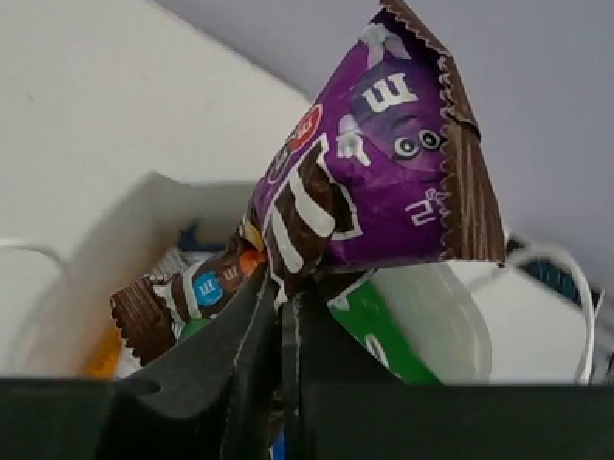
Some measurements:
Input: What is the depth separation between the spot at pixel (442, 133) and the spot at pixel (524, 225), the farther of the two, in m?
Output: 0.522 meters
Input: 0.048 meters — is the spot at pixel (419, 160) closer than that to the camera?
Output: no
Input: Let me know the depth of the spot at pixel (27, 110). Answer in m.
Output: 0.588 meters
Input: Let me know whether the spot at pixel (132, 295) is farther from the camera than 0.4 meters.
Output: no
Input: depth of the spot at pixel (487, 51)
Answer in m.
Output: 0.489 meters
